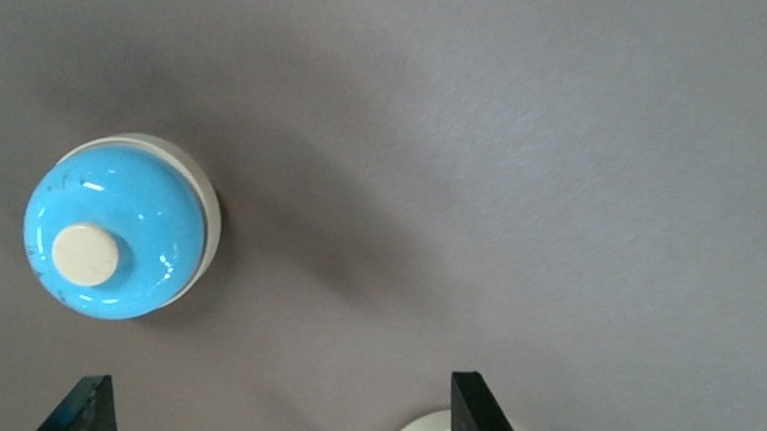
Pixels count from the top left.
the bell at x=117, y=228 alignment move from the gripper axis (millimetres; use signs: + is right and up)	(-50, 42)
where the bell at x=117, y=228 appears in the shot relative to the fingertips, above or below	above
